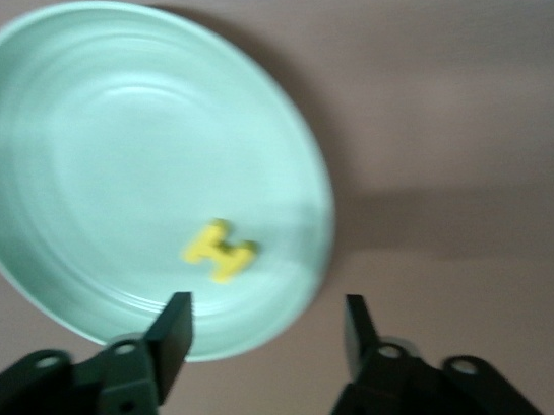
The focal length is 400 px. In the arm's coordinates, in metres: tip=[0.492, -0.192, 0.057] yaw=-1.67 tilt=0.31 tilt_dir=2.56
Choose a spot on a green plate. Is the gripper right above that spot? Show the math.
Green plate: pixel (123, 130)
Where the gripper would land: (285, 263)
Offset right in the image ≈ -0.083 m
Offset up in the image ≈ 0.069 m
Image right, in the arm's axes = (cos(yaw), sin(yaw)) = (cos(-1.67), sin(-1.67)) = (-0.099, -0.995)
Image up, in the arm's axes = (-sin(yaw), cos(yaw)) = (0.995, -0.099)
Move = offset right * image right + offset up * image up = -0.083 * (-0.099, -0.995) + 0.069 * (0.995, -0.099) = (0.077, 0.076) m
Goal = tip + move = (0.492, -0.192) + (0.077, 0.076) = (0.569, -0.116) m
Distance to move = sqrt(0.077^2 + 0.076^2) = 0.108 m
Lined up (within 0.02 m)? 0.108 >= 0.02, so no
